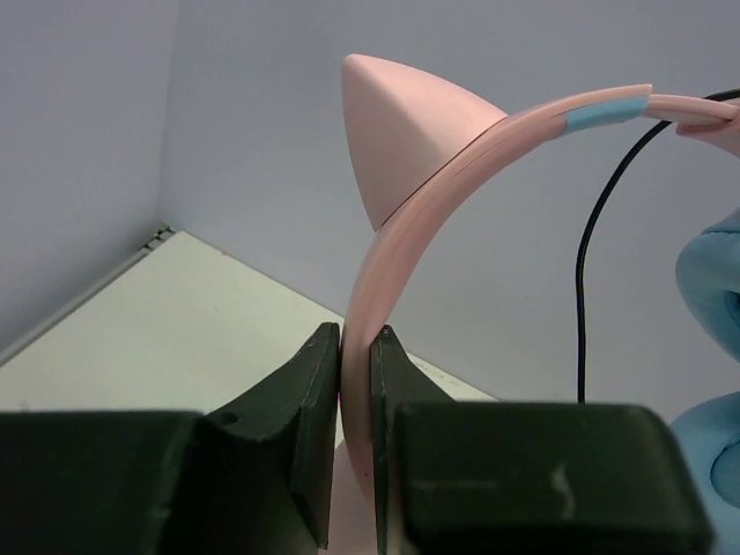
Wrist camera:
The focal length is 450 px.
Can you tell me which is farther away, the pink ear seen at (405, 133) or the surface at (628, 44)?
surface at (628, 44)
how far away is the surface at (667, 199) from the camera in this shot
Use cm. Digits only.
54.1
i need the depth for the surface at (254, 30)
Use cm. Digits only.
58.0
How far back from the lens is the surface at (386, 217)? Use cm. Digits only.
12.7
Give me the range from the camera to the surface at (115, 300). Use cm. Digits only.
66.7
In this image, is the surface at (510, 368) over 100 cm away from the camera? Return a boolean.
false
